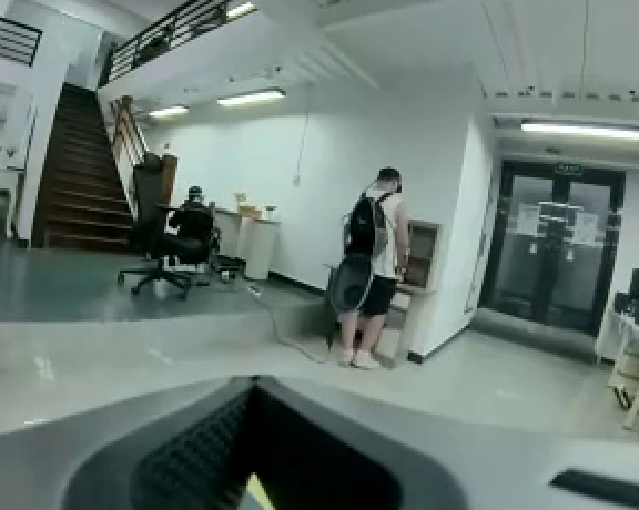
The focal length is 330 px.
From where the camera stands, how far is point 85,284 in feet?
6.62

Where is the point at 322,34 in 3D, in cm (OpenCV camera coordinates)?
(8.9, -175.2, 234.8)

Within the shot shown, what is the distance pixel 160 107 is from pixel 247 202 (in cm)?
210.0

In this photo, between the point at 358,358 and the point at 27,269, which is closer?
the point at 27,269

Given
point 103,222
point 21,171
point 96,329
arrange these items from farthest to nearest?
point 103,222, point 21,171, point 96,329

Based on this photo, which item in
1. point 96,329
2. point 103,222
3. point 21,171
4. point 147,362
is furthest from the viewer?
point 103,222

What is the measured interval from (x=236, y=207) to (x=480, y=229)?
312.8 centimetres

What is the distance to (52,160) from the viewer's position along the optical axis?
2.45 m

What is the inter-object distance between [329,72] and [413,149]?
1378mm

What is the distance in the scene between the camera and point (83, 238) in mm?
2909

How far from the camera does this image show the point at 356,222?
2.64m

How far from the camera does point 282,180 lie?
4.07 meters

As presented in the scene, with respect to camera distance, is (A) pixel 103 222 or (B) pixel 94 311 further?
(A) pixel 103 222

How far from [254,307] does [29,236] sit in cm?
220.0

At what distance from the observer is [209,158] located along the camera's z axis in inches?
188.30

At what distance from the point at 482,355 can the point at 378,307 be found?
1.80 m

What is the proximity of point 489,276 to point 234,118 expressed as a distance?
4.54 meters

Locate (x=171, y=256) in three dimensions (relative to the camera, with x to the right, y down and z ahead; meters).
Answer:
(-1.180, 0.026, 2.509)

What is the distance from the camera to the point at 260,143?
169.28 inches

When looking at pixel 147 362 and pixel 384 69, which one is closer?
pixel 147 362

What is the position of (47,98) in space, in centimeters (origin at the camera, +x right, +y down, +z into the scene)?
(-259.4, -150.2, 232.4)

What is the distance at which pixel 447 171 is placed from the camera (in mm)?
2993

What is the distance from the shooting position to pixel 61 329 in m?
1.40
